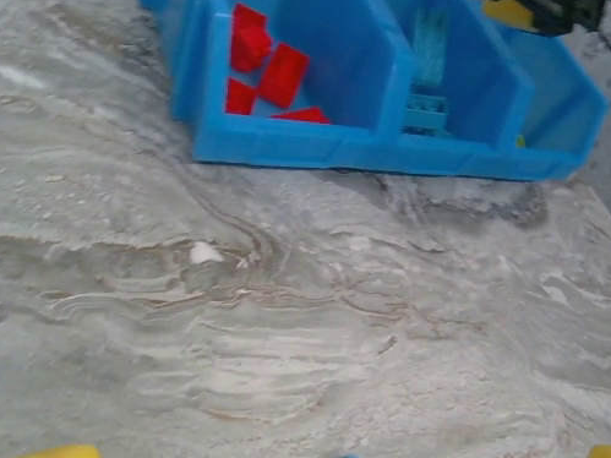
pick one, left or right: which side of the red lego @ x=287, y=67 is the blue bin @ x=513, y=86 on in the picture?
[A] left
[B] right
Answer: B
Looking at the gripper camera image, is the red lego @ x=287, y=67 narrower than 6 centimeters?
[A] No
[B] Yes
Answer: B
